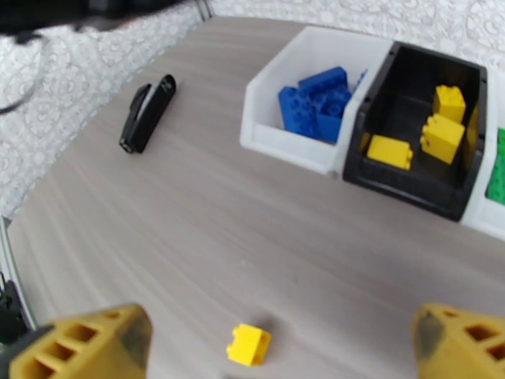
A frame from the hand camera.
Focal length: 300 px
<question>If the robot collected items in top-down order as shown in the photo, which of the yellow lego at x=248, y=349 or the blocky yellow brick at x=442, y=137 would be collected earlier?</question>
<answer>The blocky yellow brick</answer>
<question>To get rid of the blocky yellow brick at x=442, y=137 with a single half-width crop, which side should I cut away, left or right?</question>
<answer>Right</answer>
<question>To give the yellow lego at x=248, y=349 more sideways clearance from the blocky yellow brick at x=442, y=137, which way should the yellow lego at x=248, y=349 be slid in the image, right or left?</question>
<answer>Left</answer>
